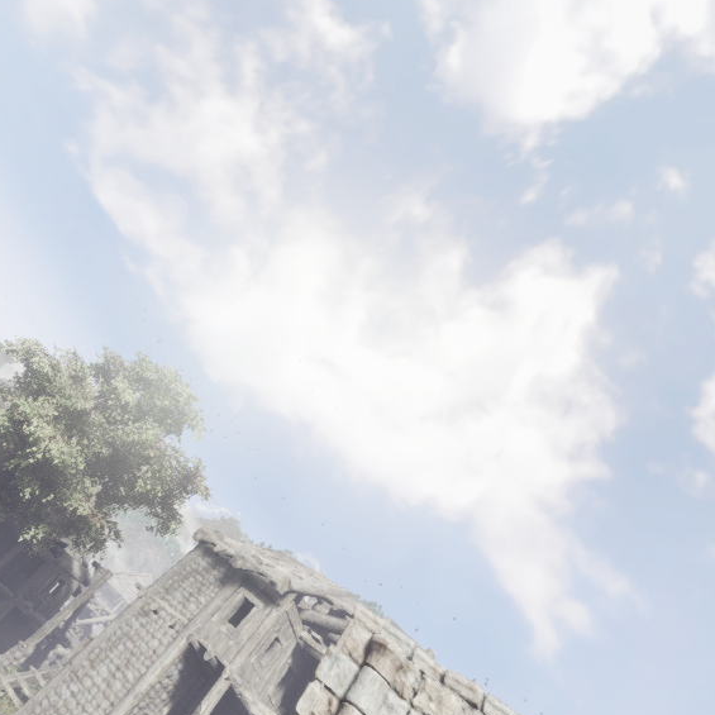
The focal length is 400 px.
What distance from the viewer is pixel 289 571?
1897 centimetres

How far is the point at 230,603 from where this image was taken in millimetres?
15674

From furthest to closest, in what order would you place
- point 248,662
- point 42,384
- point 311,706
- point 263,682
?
point 42,384 > point 263,682 > point 248,662 > point 311,706

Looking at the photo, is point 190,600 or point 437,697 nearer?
point 437,697

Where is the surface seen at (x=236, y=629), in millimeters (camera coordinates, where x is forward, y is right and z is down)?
(14736, -4459, 9984)

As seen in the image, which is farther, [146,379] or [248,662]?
[146,379]

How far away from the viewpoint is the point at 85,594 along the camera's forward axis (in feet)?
58.3

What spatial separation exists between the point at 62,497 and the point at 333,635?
52.4 ft

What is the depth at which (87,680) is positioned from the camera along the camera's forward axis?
534 inches

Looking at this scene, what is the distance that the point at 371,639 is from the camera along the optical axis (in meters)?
8.03

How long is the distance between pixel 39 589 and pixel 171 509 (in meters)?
13.6

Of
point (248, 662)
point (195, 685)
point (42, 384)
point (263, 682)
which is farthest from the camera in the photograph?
point (195, 685)

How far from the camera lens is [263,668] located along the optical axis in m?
15.1

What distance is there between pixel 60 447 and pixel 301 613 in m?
11.7

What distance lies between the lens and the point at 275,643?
15.8 metres

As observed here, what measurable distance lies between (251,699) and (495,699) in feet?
35.6

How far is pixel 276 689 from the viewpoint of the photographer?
16.5 m

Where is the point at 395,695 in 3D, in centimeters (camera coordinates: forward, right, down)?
(742, 68, 619)

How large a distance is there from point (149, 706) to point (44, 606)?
18.3 m

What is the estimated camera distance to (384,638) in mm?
7837

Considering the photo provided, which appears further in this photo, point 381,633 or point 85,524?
point 85,524

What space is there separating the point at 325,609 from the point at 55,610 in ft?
61.6

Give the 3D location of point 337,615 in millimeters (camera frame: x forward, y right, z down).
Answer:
(19302, -995, 12363)
